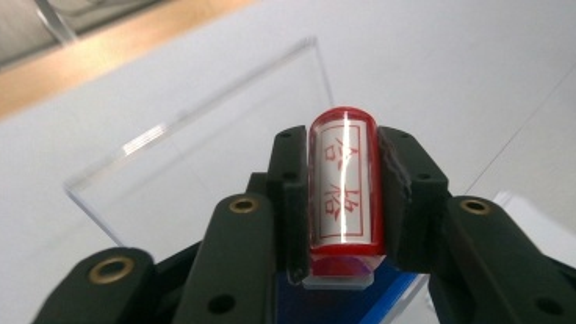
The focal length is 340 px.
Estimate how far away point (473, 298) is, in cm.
6.3
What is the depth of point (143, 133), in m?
0.264
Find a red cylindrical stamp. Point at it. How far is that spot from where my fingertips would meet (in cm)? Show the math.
Where the fingertips would meet: at (332, 173), depth ≈ 10.8 cm
Red cylindrical stamp: at (343, 163), depth ≈ 10.2 cm
Forward = object depth - fingertip depth = 10.2 - 10.8 = -0.6 cm
Right of the fingertips ≈ 0.3 cm
Down from the fingertips ≈ -0.3 cm
Straight-line distance = sqrt(forward^2 + right^2 + down^2) = sqrt((-0.6)^2 + 0.3^2 + (-0.3)^2) = 0.7 cm
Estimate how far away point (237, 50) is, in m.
0.326
